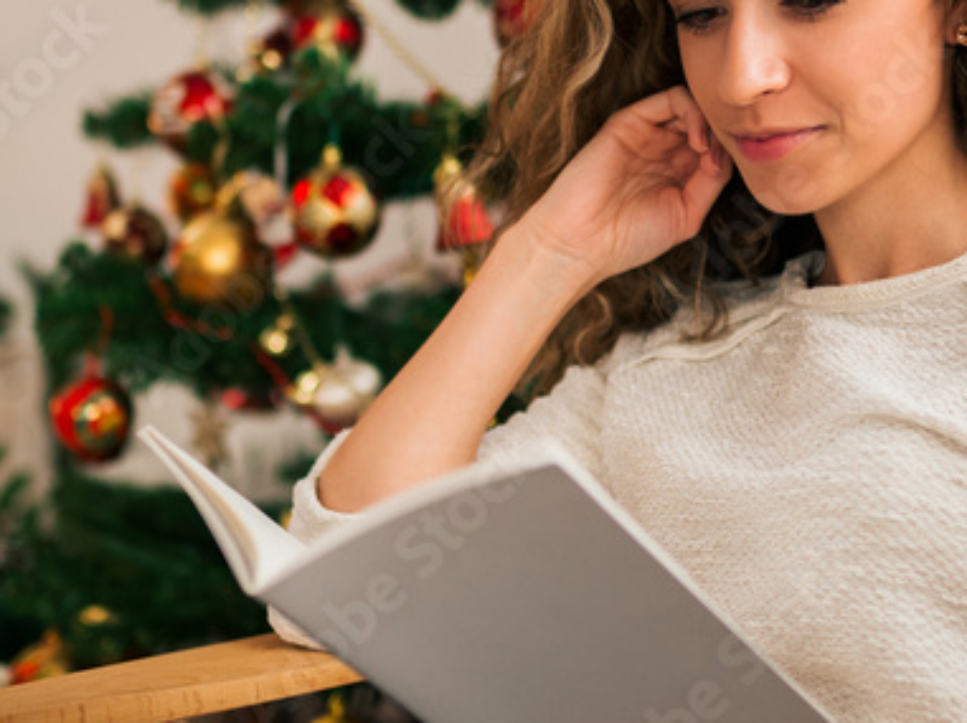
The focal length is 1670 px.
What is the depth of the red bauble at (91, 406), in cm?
175.6
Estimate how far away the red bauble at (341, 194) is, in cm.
156.0
